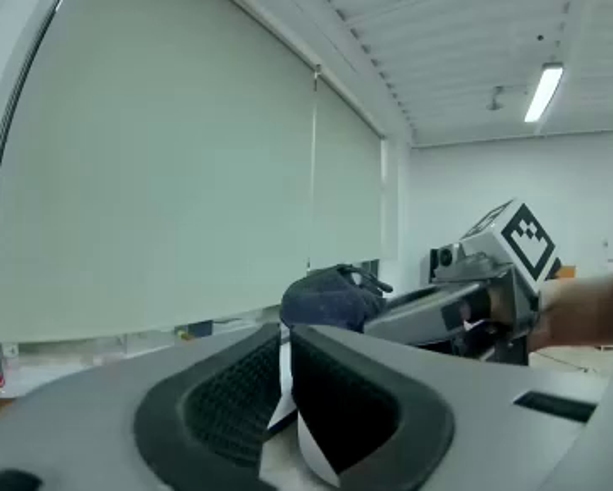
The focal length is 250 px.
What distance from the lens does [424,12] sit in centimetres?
148.7

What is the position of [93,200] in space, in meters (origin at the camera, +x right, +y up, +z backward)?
(-0.759, 0.132, -0.732)

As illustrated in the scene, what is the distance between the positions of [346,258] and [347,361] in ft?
7.557

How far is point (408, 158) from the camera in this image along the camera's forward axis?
12.334 ft

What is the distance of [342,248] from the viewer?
2.304m

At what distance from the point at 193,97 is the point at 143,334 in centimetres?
109.8

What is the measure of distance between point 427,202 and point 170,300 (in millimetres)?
3701

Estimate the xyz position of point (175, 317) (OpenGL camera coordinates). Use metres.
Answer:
(-0.560, -0.330, -1.036)

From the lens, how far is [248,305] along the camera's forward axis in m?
1.391

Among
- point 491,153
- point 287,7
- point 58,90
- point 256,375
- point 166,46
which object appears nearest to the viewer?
point 256,375

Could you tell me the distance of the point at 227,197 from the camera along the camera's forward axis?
124.2cm

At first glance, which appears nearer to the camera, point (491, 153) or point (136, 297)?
point (136, 297)

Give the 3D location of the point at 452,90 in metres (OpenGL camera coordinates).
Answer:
(1.756, 1.720, -2.427)

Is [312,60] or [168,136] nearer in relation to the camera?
[168,136]

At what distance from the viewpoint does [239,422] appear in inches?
3.20

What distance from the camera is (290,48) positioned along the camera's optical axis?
1.605 m

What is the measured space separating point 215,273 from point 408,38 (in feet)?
8.328

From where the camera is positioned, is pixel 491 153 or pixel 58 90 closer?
pixel 58 90

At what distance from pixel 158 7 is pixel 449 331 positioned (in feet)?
5.061

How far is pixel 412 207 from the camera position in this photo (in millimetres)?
3787

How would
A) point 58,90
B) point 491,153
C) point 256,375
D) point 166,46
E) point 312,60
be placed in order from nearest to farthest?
point 256,375
point 58,90
point 166,46
point 312,60
point 491,153

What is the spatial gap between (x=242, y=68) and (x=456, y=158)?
3.505 metres

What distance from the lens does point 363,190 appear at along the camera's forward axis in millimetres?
2688
